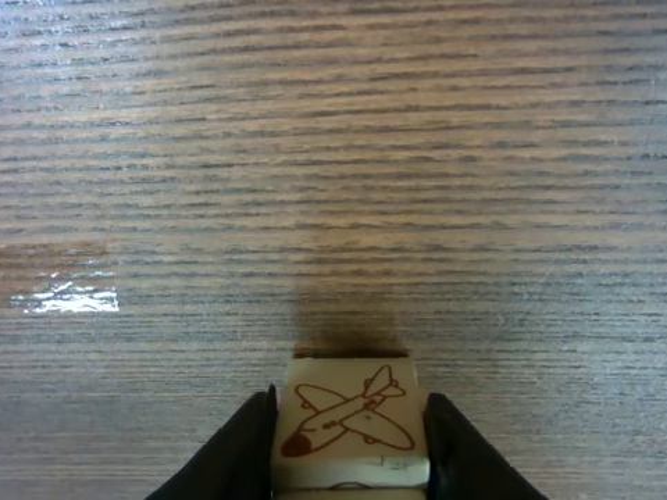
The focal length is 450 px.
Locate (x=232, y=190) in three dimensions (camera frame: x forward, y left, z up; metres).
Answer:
(0.093, 0.021, 0.012)

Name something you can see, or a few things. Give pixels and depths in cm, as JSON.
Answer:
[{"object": "tower", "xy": [353, 425], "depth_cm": 8.6}]

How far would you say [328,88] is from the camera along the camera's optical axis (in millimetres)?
83

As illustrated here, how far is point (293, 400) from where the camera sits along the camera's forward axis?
0.094 meters

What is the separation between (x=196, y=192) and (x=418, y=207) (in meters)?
0.046

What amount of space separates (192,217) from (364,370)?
0.165 feet

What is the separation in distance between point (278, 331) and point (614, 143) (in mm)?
82

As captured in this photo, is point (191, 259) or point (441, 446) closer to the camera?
point (441, 446)

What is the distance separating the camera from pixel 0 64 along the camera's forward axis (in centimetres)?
8.5

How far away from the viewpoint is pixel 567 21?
0.075 meters

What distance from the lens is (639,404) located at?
0.366 feet

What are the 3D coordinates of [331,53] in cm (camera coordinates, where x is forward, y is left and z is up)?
(8.0, 0.0, 3.5)

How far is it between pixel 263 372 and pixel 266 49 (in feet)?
0.246

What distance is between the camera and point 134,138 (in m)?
0.089

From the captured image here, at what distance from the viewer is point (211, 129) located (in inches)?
3.46

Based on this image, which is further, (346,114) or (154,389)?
(154,389)

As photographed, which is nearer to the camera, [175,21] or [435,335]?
[175,21]

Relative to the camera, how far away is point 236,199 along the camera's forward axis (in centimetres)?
9.4
